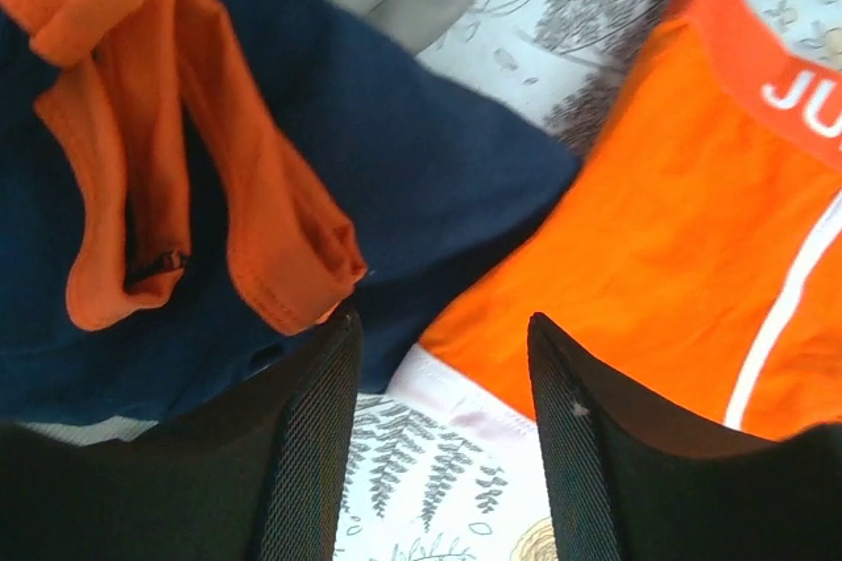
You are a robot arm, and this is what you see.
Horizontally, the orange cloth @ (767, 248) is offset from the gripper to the right.
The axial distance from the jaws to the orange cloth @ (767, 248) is 5.4cm.
